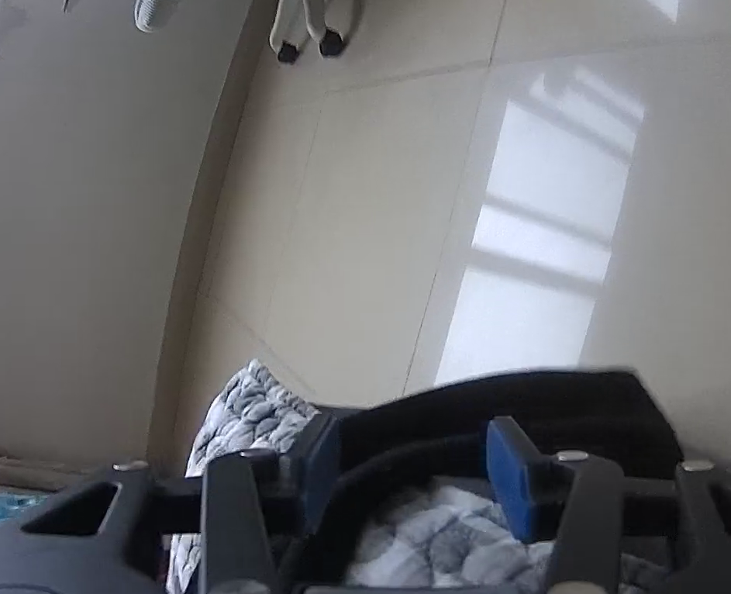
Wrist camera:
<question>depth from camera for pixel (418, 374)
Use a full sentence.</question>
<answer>In camera coordinates, pixel (418, 374) has a depth of 794 mm.</answer>
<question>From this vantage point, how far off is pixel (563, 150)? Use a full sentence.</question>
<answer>The distance between the lens and pixel (563, 150) is 615 mm.</answer>
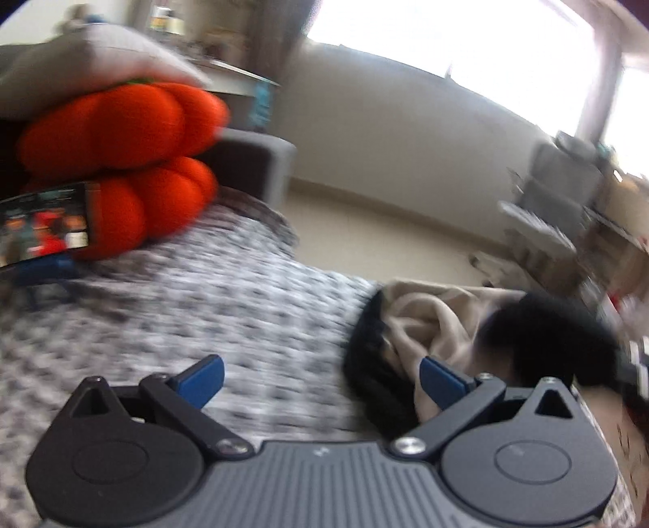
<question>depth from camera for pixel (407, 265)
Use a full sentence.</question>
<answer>In camera coordinates, pixel (407, 265) has a depth of 1513 mm.</answer>
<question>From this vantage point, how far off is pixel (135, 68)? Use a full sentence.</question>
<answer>The distance between the lens and pixel (135, 68) is 288 mm.</answer>
